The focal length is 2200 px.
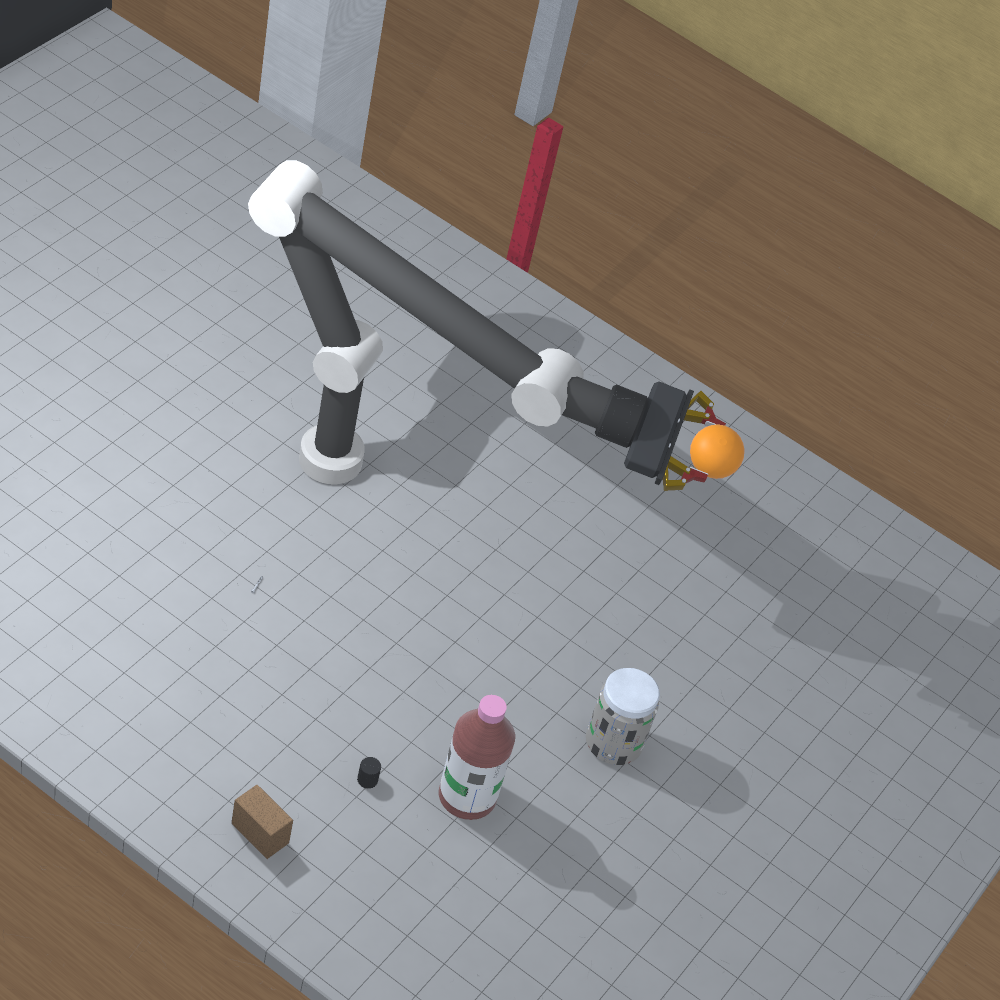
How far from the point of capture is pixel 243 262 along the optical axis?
307.5cm

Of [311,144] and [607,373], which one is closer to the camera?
[607,373]

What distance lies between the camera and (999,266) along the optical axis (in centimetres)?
473.4

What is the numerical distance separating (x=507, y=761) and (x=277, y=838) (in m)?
0.270

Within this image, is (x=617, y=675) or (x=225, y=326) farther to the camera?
(x=225, y=326)

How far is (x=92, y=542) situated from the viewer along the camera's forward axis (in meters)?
2.702

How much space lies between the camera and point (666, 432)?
2.539 metres

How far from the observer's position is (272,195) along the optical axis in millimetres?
2538

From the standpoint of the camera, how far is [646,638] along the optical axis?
2751 millimetres

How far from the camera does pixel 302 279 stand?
2.622 metres

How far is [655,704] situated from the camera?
8.354 ft

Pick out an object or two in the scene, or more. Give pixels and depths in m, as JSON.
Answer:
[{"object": "jar", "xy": [623, 716], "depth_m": 2.545}, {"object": "box", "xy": [262, 821], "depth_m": 2.422}]

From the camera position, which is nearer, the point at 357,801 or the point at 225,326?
the point at 357,801

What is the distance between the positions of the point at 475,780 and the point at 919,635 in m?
0.688

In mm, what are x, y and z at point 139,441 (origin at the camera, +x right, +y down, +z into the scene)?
(-463, -75, 2823)

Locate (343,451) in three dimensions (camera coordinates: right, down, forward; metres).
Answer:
(-0.200, -0.062, 2.810)

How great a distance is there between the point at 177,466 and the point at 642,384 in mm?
666

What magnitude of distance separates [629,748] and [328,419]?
56.8 centimetres
